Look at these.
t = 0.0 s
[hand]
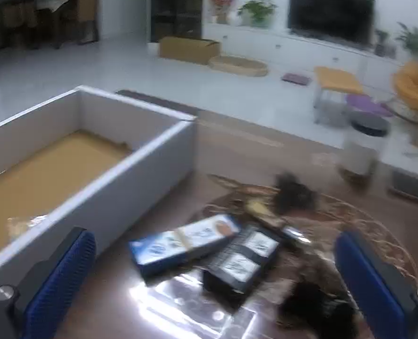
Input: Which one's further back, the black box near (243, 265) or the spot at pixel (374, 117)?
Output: spot at pixel (374, 117)
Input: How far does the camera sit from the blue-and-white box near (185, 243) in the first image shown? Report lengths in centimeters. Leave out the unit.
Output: 36.7
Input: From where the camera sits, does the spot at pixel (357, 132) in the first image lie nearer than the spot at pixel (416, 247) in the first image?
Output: no
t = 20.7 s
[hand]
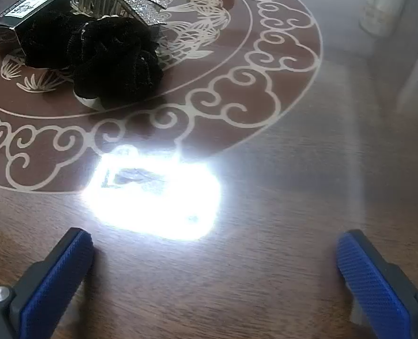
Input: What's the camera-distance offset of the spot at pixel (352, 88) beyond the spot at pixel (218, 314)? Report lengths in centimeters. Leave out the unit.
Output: 6.6
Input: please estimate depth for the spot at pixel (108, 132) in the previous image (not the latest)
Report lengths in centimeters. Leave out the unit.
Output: 60.7
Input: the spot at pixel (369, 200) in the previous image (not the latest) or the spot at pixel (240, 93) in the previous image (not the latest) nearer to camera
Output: spot at pixel (369, 200) in the previous image (not the latest)
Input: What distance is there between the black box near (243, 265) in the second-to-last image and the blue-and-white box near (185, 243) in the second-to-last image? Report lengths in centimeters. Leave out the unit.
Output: 8.1
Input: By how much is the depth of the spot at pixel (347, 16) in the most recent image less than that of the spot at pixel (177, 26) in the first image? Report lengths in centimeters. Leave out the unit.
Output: 307.9
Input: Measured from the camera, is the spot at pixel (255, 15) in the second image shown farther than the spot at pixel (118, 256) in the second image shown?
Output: yes
